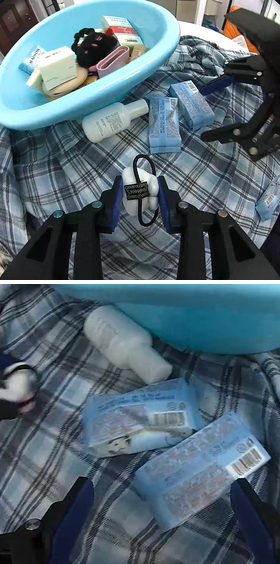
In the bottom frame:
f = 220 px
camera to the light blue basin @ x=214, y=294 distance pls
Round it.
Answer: Approximately 6 centimeters
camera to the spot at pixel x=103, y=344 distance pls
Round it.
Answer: Approximately 16 centimeters
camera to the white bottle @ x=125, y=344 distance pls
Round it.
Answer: Approximately 16 centimeters
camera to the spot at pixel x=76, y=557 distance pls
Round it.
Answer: Approximately 12 centimeters
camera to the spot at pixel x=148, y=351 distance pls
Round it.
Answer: Approximately 16 centimeters
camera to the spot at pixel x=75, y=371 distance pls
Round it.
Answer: Approximately 19 centimeters
